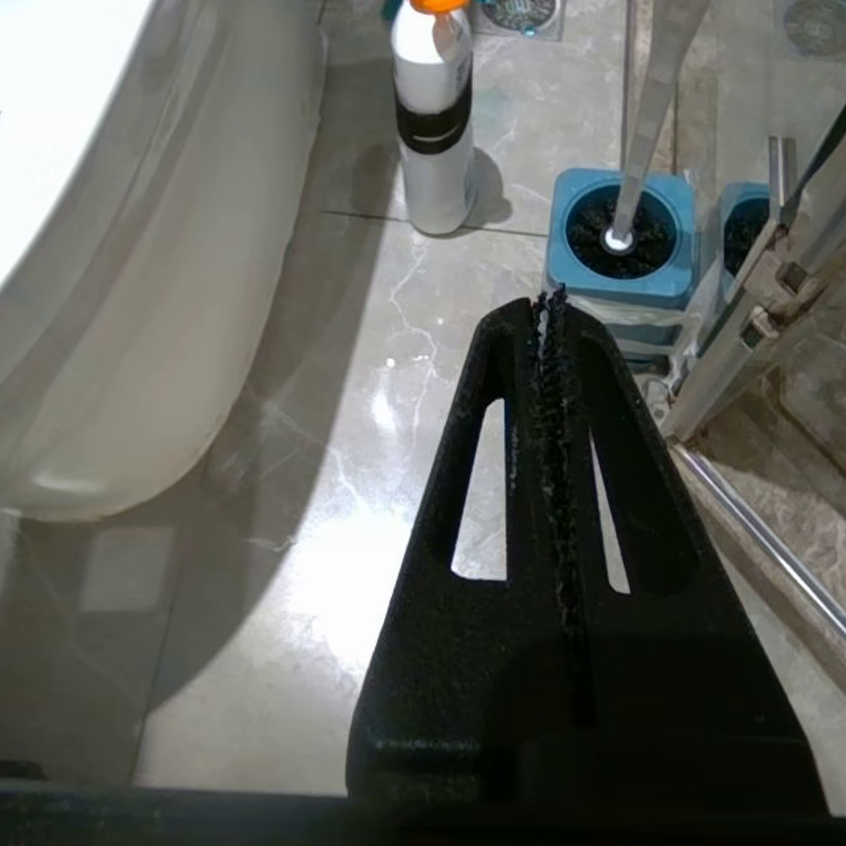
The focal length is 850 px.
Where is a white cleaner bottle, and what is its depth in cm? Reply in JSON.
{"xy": [429, 29], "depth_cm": 59.8}
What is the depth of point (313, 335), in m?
0.763
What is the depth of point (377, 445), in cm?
72.4
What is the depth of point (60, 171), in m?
0.361
